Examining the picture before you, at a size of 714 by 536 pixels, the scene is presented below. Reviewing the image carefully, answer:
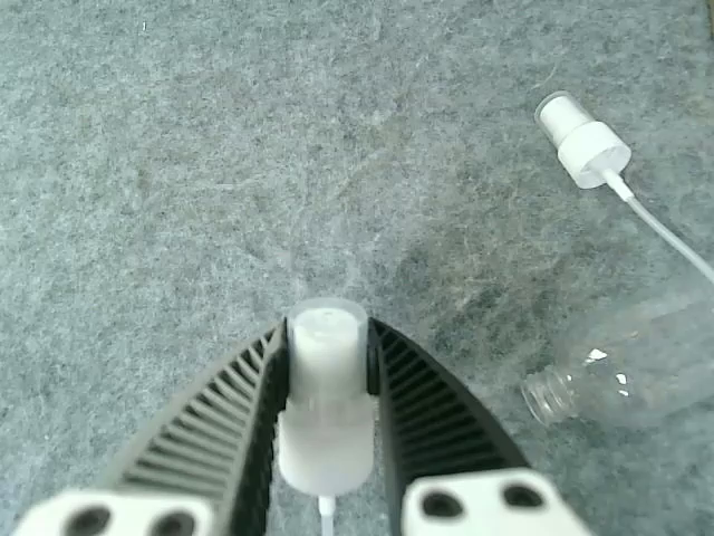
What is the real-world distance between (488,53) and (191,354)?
0.183 meters

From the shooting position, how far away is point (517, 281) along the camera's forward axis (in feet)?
0.655

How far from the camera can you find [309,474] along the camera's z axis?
0.134m

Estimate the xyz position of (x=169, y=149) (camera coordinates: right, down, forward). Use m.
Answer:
(-0.087, -0.057, 0.233)

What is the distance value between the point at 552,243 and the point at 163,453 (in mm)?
166

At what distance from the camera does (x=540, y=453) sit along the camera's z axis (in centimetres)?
18.5

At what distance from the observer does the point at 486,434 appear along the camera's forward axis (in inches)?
3.58

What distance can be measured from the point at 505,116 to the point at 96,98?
0.192 m

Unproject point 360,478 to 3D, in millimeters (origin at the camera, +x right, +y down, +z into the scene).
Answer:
(1, 56, 139)

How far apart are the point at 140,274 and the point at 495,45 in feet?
0.612

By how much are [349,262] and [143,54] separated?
14.8 cm

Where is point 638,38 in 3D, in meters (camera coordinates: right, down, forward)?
(0.121, -0.101, 0.217)

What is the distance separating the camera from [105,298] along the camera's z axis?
220 millimetres

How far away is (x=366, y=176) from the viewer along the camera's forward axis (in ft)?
0.714

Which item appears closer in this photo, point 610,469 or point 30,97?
point 610,469

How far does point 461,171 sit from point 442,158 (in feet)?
0.033

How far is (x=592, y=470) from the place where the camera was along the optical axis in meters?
0.182

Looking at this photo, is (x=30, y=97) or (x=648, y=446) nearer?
(x=648, y=446)

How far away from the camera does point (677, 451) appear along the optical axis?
0.180 metres

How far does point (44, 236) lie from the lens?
231mm
